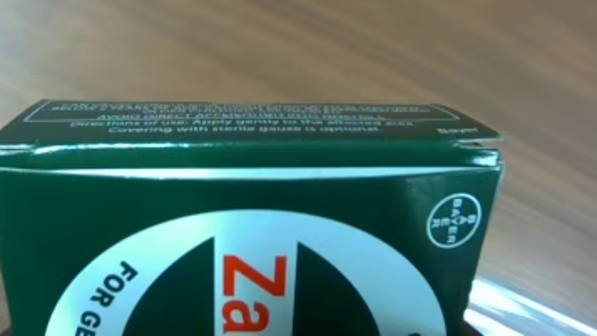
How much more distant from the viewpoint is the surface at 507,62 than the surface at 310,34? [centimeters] 5.1 centimetres
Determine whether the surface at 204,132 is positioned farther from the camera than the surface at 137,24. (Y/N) N
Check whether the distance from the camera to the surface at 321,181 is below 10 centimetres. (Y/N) Y
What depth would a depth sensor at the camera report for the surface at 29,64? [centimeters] 27.7 centimetres
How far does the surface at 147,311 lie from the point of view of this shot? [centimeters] 6.7 centimetres
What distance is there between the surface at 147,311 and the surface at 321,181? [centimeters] 2.7 centimetres
